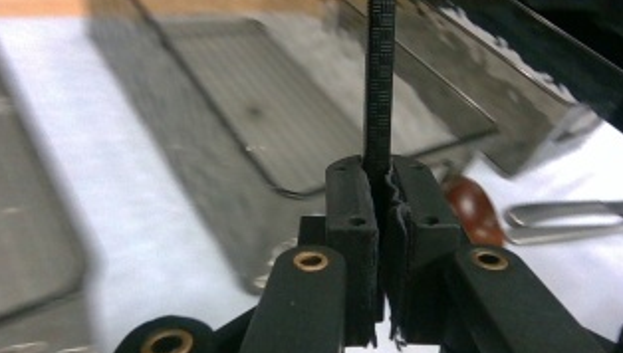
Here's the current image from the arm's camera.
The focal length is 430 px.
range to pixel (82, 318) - 13 cm.
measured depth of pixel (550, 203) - 33 cm.
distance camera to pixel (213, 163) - 20 cm.
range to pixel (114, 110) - 28 cm.
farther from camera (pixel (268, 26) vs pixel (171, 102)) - Pixel (268, 26).
